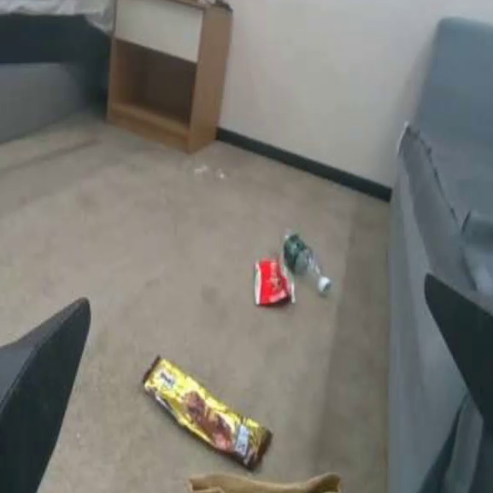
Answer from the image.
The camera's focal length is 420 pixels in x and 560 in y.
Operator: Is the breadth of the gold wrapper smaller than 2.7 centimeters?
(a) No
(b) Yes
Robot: a
